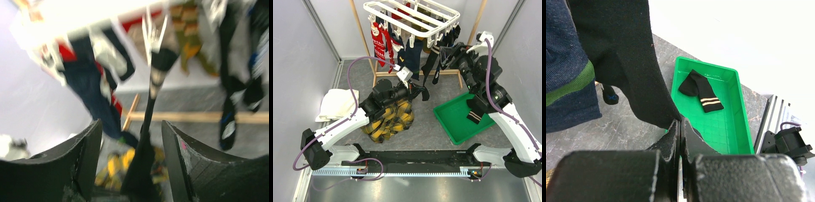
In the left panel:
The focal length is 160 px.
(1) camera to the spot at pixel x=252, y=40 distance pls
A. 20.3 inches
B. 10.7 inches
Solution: B.
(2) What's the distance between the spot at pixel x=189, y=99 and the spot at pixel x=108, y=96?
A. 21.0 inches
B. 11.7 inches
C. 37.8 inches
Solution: A.
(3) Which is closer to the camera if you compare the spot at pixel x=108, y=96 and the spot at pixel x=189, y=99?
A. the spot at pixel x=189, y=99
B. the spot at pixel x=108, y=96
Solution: B.
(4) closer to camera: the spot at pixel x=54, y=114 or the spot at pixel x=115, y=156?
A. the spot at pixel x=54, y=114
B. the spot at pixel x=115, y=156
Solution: B.
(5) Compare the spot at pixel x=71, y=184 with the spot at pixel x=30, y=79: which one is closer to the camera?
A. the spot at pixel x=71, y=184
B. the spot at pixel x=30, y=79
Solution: A.
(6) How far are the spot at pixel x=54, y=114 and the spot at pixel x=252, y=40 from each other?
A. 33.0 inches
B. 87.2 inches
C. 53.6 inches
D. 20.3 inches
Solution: A.
